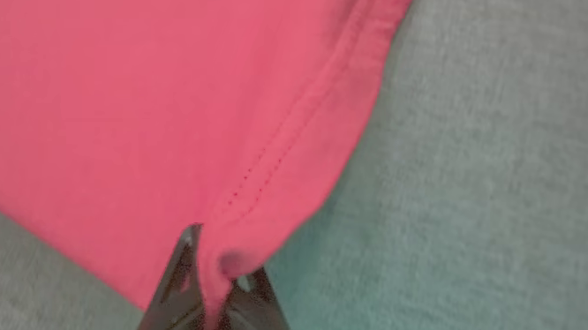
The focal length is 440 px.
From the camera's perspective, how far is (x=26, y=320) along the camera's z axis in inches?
5.13

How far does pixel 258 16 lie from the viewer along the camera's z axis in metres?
0.157

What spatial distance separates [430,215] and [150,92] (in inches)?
3.89

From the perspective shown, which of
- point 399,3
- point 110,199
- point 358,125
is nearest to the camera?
point 110,199

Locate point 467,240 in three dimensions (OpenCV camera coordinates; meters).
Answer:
(0.052, 0.023, 0.143)

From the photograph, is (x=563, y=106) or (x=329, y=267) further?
(x=563, y=106)

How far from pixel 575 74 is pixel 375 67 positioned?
0.217ft

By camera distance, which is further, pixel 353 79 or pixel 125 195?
pixel 353 79

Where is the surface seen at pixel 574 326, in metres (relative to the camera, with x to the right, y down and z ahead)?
(0.079, 0.046, 0.135)

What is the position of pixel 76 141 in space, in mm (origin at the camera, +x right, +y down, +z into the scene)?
(-71, -8, 135)

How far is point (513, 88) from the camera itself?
0.536 feet

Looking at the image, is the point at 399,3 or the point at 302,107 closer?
the point at 302,107

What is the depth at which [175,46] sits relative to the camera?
152 millimetres

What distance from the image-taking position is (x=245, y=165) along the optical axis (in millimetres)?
130

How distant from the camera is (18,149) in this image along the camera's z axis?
133 millimetres

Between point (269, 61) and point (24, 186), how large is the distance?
0.298 ft

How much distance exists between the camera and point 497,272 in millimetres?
140

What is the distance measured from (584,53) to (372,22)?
73 millimetres

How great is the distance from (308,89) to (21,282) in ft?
0.384

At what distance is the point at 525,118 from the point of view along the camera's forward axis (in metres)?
0.159

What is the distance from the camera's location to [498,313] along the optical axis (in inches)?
5.34

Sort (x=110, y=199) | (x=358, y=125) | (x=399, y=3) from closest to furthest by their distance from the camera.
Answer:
(x=110, y=199), (x=358, y=125), (x=399, y=3)

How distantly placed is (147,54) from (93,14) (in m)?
0.029
